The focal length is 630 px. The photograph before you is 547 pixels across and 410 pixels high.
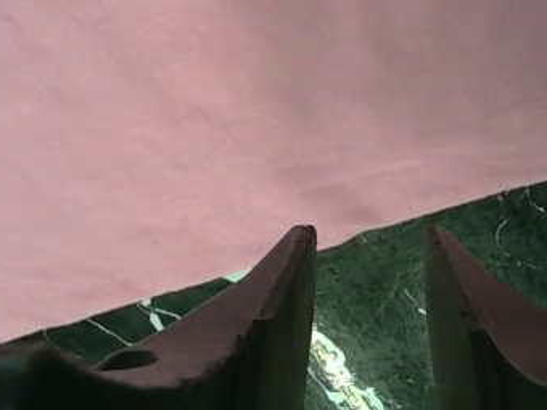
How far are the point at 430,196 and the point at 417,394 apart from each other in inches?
3.69

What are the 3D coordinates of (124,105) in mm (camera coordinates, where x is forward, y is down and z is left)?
(194, -30, 43)

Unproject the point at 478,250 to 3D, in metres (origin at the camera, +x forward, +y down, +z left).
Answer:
(0.189, 0.014, -0.063)

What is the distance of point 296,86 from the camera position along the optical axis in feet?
0.566

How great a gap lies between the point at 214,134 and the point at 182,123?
0.010 metres

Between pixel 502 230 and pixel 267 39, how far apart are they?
8.8 centimetres

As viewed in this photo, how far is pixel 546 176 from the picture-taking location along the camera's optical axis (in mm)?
165

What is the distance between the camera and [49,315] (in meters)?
0.267

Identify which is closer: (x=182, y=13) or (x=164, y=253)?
(x=182, y=13)

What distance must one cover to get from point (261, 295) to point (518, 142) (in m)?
0.094

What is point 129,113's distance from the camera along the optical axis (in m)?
0.195

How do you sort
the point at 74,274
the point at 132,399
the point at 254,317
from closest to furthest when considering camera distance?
the point at 132,399 → the point at 254,317 → the point at 74,274

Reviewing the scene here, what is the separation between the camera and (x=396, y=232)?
194mm

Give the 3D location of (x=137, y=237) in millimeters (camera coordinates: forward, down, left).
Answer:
(226, 11, 45)

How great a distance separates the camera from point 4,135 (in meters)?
0.215

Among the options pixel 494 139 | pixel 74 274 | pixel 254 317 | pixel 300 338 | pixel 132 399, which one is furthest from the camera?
pixel 74 274

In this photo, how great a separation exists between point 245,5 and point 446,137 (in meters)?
0.064

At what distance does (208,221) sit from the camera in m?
0.212

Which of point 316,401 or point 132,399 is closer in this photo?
point 132,399

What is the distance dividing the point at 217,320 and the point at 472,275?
0.147 feet

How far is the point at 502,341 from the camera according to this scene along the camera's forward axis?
0.260 ft

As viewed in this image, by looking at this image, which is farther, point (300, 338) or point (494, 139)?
point (494, 139)

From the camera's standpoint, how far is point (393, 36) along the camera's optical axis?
155 mm
